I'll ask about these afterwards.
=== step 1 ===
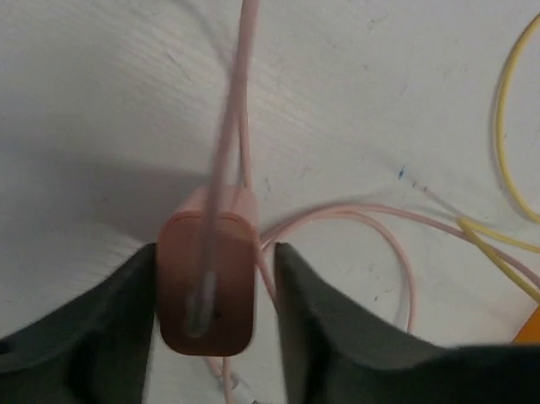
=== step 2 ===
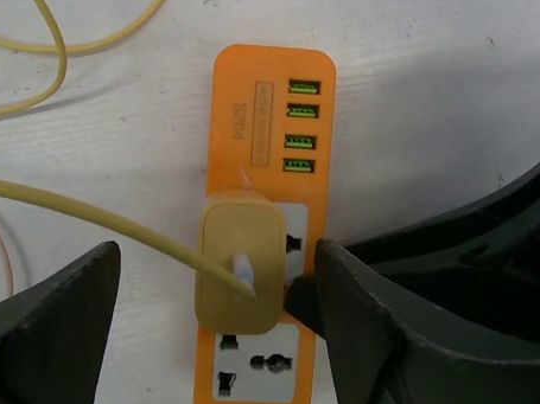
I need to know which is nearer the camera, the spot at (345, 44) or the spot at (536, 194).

The spot at (536, 194) is the nearer one.

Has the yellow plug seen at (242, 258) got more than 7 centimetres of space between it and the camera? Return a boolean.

true

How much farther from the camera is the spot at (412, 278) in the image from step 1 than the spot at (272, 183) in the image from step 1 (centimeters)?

Looks like 5.0 centimetres.

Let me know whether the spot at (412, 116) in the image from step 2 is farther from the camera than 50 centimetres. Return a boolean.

false

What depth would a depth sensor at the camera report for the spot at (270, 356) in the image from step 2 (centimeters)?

It's 18.9 centimetres away.

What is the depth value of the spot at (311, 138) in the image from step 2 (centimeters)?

18.2 centimetres from the camera.

